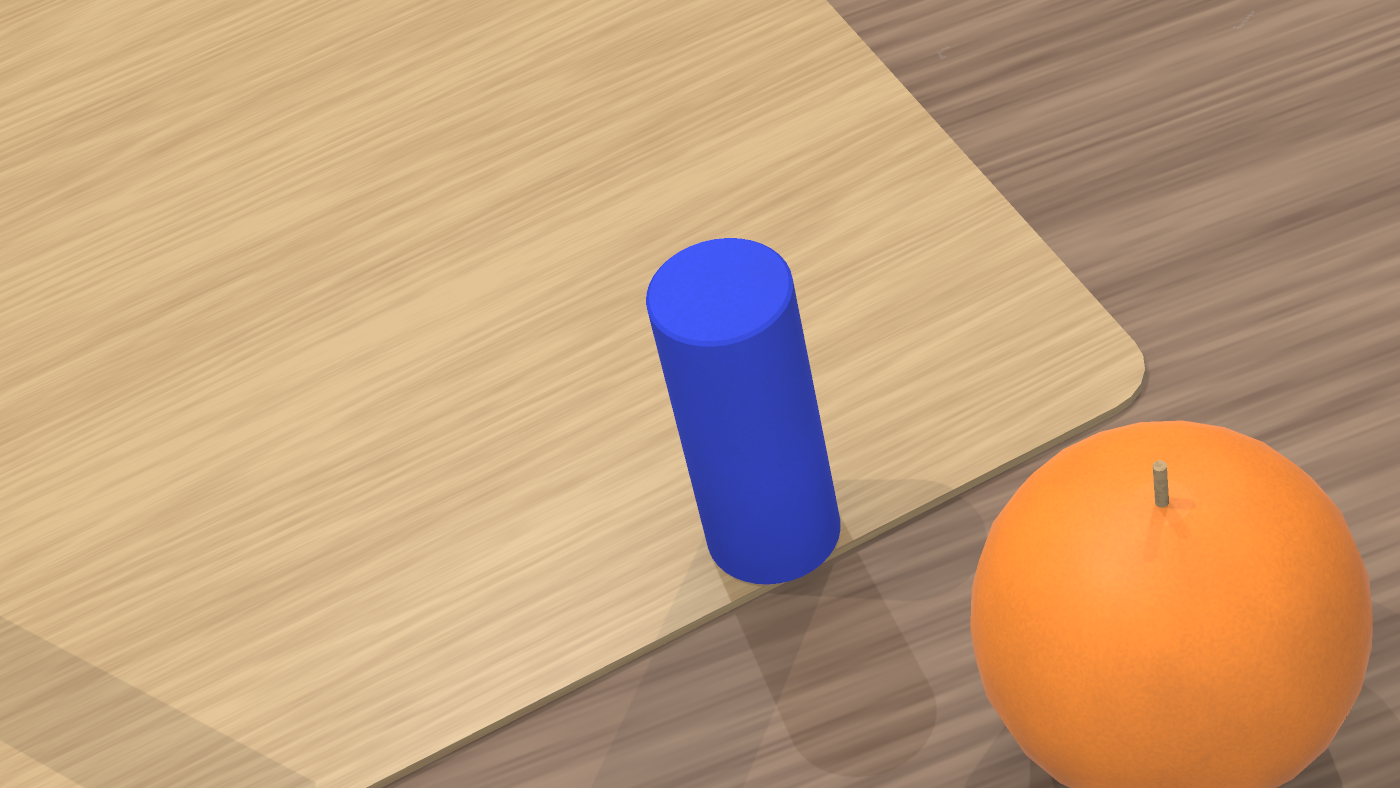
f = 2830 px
Question: Which is farther from the spot the photo was taken from, the spot at 587,148 or the spot at 857,675?
Answer: The spot at 587,148 is farther.

Question: How far away from the viewer does the spot at 1027,642 sit? Roughly is fine.
Answer: 511 millimetres or so.

Question: Camera distance of the cylinder at 745,408? Roughly is fine.
Answer: Roughly 553 millimetres.

Question: Tell me how far into the scene the spot at 1132,580 sits, measured from the camera. Roughly is fine.
Answer: Somewhere near 501 millimetres.

Question: Between the spot at 587,148 and the cylinder at 745,408, what's the distance? Roughly is fine.
Answer: roughly 159 millimetres

Question: What's the distance from my viewpoint to the spot at 1346,531? Roughly is fine.
Answer: It's about 521 millimetres away.

Question: Quick one: depth of the spot at 1107,696? Roughly is fine.
Answer: It's 503 millimetres away.

Question: What distance is the spot at 739,429 from the camera at? Roughly is fine.
Answer: Roughly 558 millimetres.

